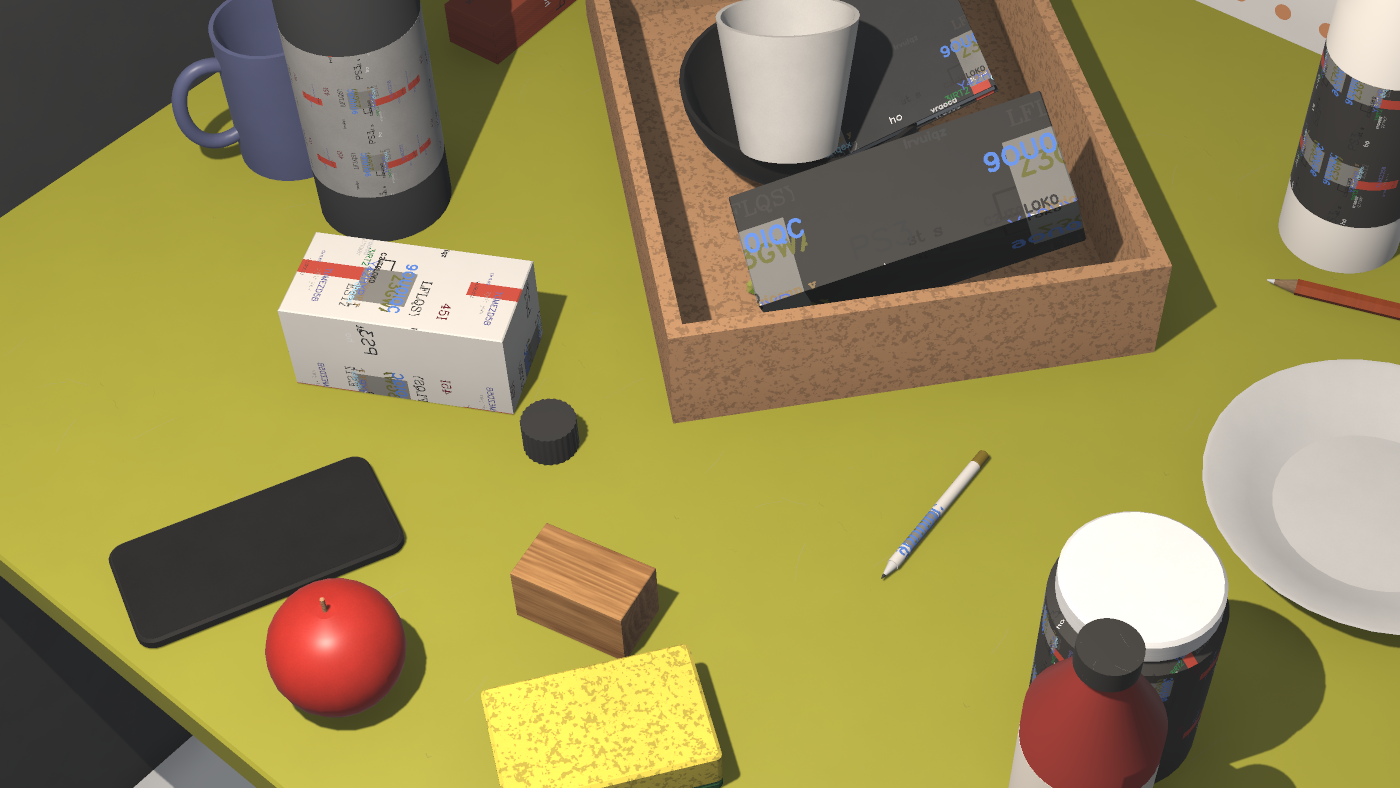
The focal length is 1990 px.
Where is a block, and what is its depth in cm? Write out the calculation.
Position in the image: (585, 591)
Opposite edges: (518, 562), (651, 620)
Apparent size = √((651 - 518)² + (620 - 562)²) = 145 px
Physical size ≈ 7.9 cm
Depth = focal length × physical size / apparent size = 1990 × 7.9 / 145 = 108.4 cm
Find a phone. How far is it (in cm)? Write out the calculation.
Position in the image: (254, 551)
Opposite edges: (124, 601), (386, 498)
Apparent size = √((386 - 124)² + (601 - 498)²) = 282 px
Physical size ≈ 15.6 cm
Depth = focal length × physical size / apparent size = 1990 × 15.6 / 282 = 110.1 cm
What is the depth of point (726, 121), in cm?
135.1
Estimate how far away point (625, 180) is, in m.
1.301
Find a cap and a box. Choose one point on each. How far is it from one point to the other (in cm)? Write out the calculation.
Cap: at (549, 431), depth ≈ 116.6 cm
Box: at (912, 211), depth ≈ 116.2 cm
Gap in the image plane ≈ 24.9 cm
Depth gap = 116.6 - 116.2 = 0.4 cm
Total distance = √(gap in the image plane² + depth gap²) = √(24.9² + 0.4²) = 24.9 cm
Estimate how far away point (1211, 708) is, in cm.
105.4
